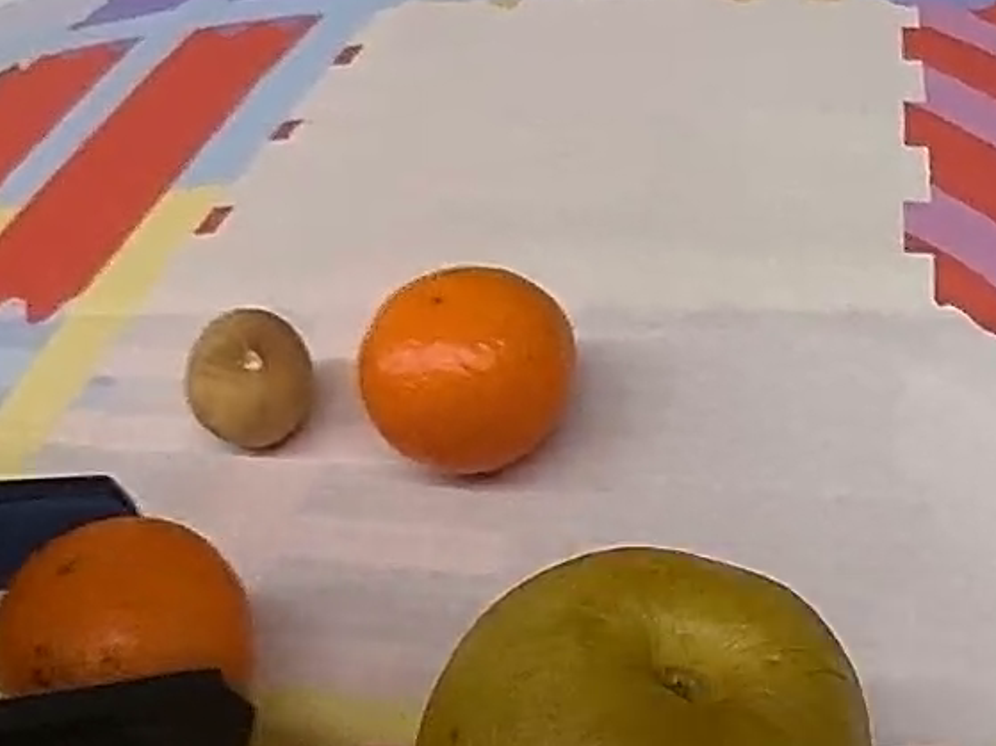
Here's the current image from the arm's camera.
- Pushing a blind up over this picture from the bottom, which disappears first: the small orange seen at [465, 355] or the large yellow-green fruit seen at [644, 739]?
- The large yellow-green fruit.
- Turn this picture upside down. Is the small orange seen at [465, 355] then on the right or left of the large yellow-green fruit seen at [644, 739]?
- Right.
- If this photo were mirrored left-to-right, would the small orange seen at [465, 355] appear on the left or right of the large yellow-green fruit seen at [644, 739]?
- Right.
